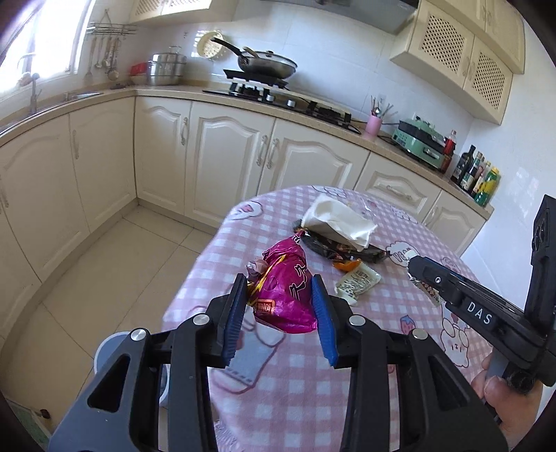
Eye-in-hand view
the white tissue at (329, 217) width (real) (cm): 4.7
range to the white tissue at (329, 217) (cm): 26.1
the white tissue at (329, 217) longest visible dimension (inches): 3.4
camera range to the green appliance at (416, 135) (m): 0.819
